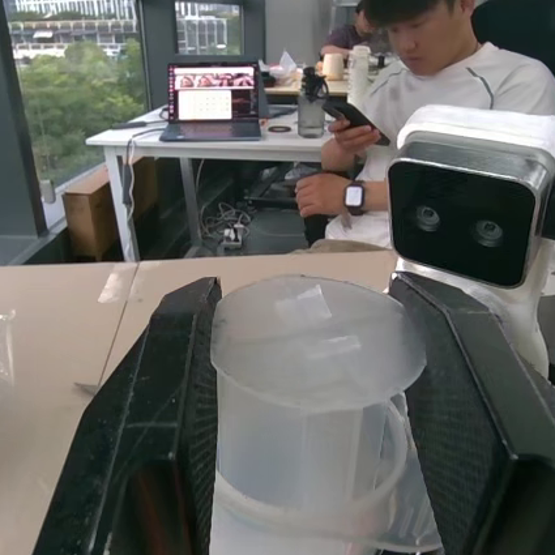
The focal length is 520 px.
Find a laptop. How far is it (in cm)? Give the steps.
Location: (213, 94)
Edge pixels: (169, 101), (259, 101)
Size in the image = 259 − 169 = 90 px
Real size ≈ 25.8 cm
Depth = focal length × real size / size in the image = 520 × 25.8 / 90 = 149.1 cm
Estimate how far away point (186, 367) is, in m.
0.07
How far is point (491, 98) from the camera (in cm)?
94.6
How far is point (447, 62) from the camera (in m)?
1.00
